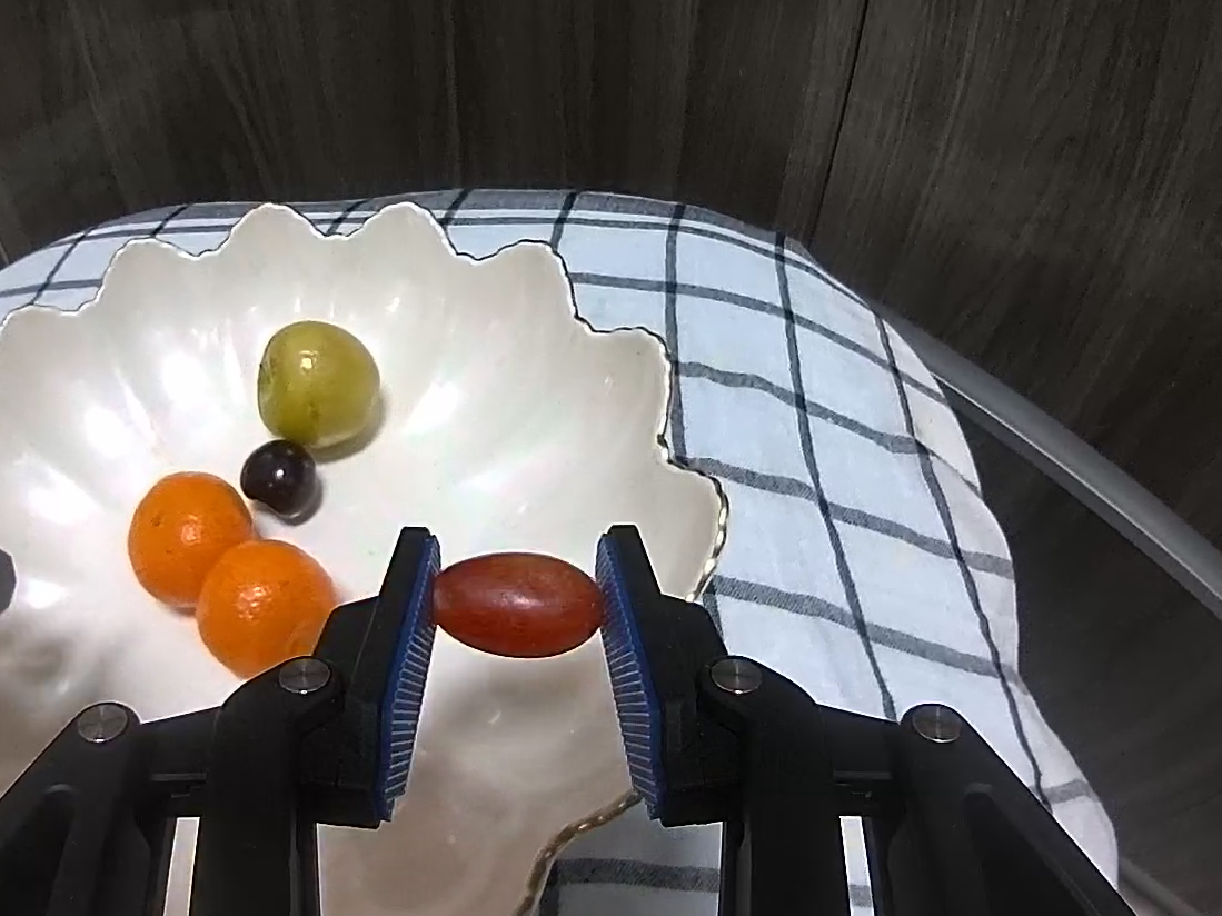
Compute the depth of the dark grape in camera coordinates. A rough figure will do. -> 0.23 m
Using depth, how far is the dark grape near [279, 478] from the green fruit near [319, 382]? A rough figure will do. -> 0.04 m
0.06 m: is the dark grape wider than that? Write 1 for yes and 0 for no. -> 0
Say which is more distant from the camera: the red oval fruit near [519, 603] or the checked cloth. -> the checked cloth
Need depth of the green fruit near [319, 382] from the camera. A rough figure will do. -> 0.24 m
